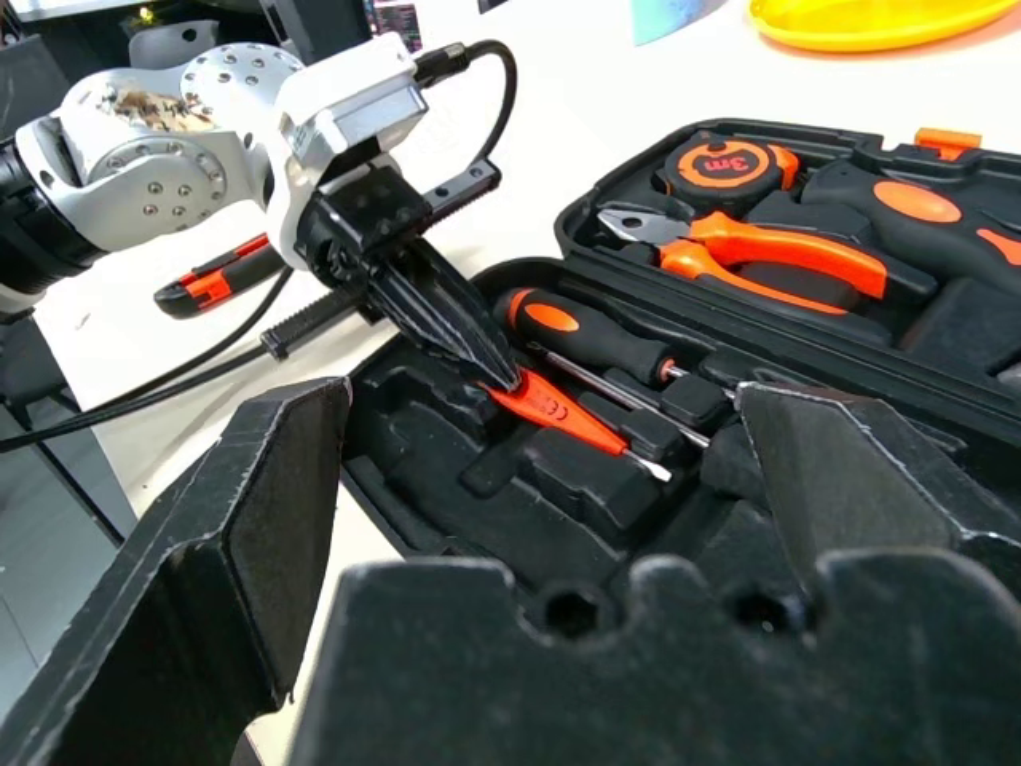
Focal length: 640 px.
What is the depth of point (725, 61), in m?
0.486
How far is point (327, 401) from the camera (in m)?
0.094
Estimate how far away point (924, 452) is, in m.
0.068
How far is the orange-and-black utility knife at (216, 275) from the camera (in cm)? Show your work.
True size ≈ 2.0 cm
Edges: (209, 262), (228, 299)
Apparent size = sqrt((228 - 209)^2 + (299 - 262)^2) = 42 px
Depth = focal length * true size / apparent size = 640 * 2.0 / 42 = 30.5 cm
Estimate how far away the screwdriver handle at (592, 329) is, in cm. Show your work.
True size ≈ 2.4 cm
Edges: (578, 363), (600, 311)
Apparent size = sqrt((600 - 578)^2 + (363 - 311)^2) = 56 px
Depth = focal length * true size / apparent size = 640 * 2.4 / 56 = 27.4 cm
